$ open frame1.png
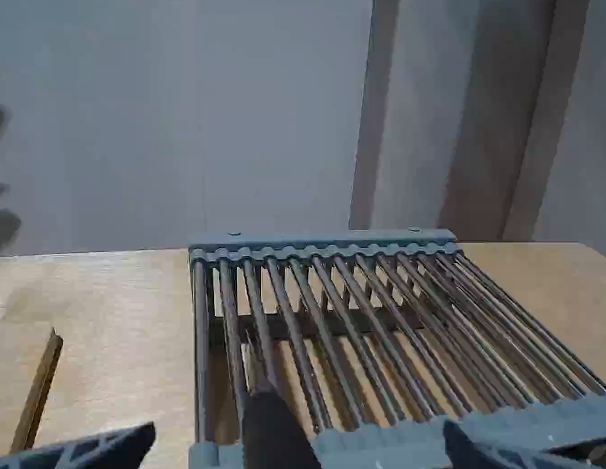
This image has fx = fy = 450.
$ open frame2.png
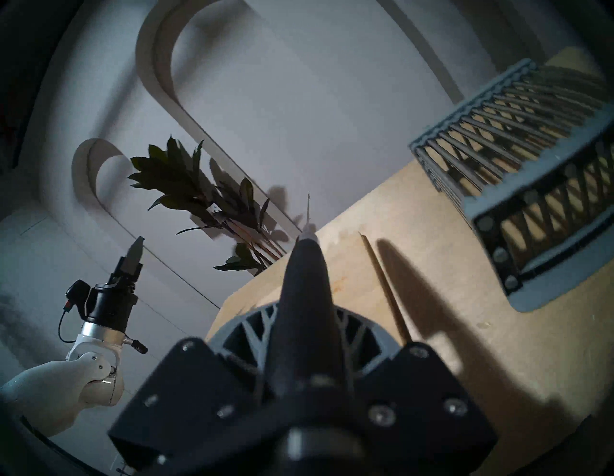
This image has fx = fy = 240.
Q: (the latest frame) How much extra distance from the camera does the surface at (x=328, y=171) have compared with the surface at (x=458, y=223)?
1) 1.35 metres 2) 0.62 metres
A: 1)
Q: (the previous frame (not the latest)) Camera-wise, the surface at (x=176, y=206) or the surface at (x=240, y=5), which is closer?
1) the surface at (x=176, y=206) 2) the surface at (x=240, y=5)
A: 2)
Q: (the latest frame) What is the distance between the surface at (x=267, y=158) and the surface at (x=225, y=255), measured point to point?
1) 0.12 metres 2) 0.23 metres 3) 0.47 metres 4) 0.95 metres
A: 4)
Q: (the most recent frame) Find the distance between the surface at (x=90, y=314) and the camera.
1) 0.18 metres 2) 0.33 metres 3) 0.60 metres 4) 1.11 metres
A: 2)
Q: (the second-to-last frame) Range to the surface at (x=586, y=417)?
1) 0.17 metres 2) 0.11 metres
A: 1)
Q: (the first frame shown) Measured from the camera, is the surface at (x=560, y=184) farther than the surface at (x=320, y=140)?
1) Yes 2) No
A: 1)
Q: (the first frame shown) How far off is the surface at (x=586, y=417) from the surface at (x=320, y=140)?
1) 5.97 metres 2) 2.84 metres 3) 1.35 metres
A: 3)
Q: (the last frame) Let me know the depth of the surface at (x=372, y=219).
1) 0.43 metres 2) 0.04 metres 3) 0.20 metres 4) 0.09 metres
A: 1)
